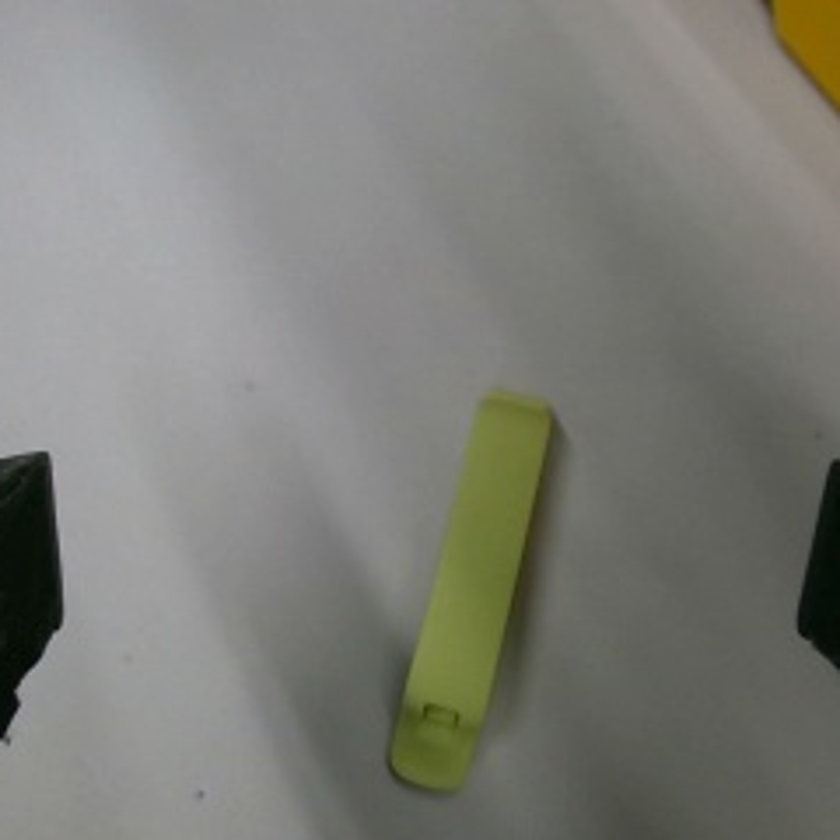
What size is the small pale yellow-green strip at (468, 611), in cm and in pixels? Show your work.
Physical size ≈ 6.7 cm
Edges: (424, 785), (525, 395)
Apparent size = √((525 - 424)² + (785 - 395)²) = 403 px
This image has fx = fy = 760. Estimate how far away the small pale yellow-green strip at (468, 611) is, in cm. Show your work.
Distance from the camera = focal length × physical size / apparent size = 760 × 6.7 / 403 = 12.6 cm
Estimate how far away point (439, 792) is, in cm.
12.6
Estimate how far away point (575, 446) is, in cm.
13.8
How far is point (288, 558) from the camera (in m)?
0.138
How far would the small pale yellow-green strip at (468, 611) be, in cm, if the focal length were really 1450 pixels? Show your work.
Distance from the camera = focal length × physical size / apparent size = 1450 × 6.7 / 403 = 24.1 cm
